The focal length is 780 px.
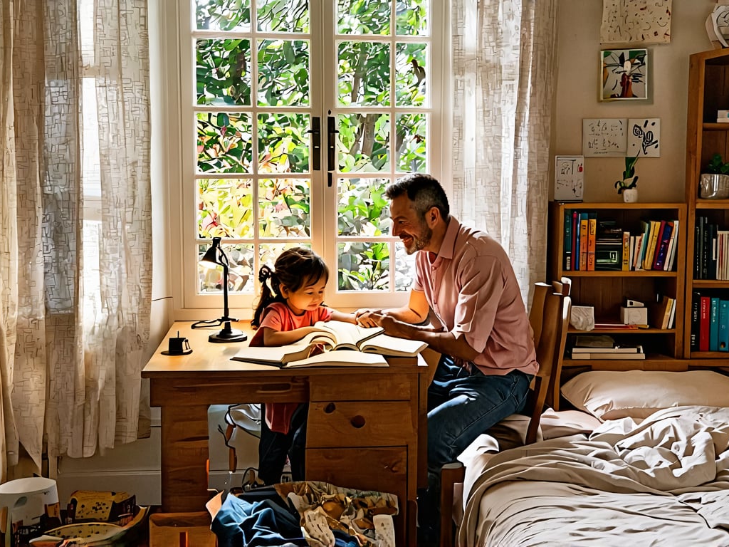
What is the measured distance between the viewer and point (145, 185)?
9.90 ft

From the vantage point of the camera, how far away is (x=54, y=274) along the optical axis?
9.66 feet

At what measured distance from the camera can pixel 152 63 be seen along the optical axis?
3128 mm

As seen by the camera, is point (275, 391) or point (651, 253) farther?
point (651, 253)

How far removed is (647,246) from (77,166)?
230cm

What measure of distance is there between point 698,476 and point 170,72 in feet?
8.21

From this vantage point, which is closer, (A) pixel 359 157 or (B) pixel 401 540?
(B) pixel 401 540

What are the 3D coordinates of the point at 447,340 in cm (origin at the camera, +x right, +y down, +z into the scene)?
(28, 23, 265)

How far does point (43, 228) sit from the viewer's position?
2.93 m

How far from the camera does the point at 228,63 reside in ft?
10.9

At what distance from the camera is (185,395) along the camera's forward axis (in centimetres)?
238

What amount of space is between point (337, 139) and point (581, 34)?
3.76 feet

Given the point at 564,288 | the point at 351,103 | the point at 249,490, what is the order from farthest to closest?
1. the point at 351,103
2. the point at 564,288
3. the point at 249,490

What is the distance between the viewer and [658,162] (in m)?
3.41

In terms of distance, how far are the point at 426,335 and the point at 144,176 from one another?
125 centimetres

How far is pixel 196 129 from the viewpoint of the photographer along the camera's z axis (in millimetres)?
3329

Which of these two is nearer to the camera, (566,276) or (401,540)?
(401,540)

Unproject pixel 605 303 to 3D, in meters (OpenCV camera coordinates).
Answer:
(1.07, 0.13, 3.45)

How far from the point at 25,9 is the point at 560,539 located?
2532 millimetres

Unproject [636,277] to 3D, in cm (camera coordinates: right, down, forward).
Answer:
(120, 2, 342)

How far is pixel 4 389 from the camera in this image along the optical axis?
2.84 metres

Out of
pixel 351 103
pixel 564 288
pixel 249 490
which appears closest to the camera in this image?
pixel 249 490

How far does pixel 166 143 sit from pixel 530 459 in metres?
1.97
